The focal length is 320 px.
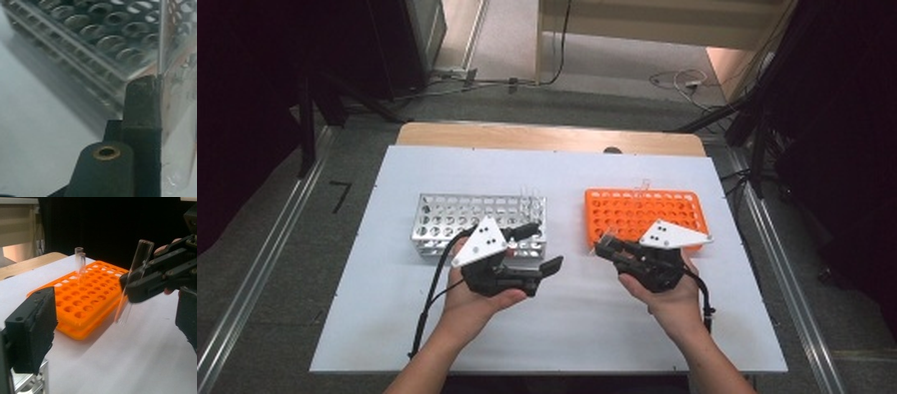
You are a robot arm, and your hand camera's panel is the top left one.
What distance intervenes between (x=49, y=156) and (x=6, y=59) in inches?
6.08

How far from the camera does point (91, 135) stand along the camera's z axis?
27.5cm

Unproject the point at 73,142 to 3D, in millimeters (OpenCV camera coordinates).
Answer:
(-19, 37, 273)

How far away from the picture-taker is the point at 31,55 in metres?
0.377

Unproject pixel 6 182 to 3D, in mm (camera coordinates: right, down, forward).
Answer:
(-68, 64, 259)

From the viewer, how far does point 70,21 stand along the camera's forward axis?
0.889 feet

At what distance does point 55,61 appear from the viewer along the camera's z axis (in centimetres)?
33.0

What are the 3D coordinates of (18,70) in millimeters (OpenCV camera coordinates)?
(-82, -29, 360)

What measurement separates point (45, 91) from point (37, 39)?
0.187 ft

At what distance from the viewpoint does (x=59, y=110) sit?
30.5 centimetres

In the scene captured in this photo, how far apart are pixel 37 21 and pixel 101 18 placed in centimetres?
8.0

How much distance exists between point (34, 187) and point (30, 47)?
0.187 m

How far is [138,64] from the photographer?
0.215 metres

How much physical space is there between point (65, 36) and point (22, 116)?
0.300ft

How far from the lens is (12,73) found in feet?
1.179

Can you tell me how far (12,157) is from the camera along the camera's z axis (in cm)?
27.6

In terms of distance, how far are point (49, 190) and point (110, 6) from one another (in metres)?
0.155

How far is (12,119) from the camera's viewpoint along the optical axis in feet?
1.013
